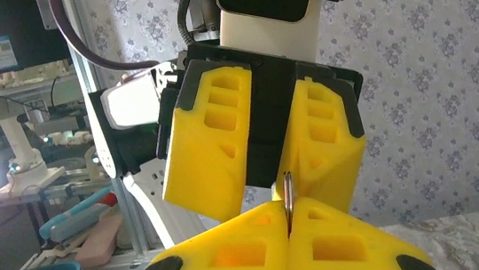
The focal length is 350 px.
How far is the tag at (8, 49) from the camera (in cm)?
73.8
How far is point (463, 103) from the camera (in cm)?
73.8
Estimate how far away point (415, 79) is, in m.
0.724
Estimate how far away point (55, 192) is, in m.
1.141
